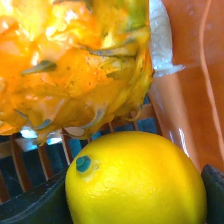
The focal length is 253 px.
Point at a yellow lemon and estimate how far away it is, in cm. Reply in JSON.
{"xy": [134, 204], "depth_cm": 10.0}
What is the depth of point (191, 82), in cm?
15.8
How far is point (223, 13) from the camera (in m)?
0.115
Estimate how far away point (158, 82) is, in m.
0.171
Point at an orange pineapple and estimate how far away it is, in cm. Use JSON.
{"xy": [26, 58], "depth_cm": 7.4}
